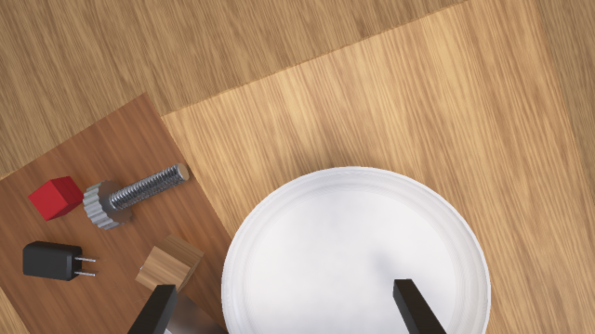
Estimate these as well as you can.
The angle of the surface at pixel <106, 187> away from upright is 0 degrees.
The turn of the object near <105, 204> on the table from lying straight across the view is 24 degrees.
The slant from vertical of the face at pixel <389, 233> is 90 degrees.
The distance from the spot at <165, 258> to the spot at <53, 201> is 4.1 inches.
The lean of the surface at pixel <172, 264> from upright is 90 degrees.
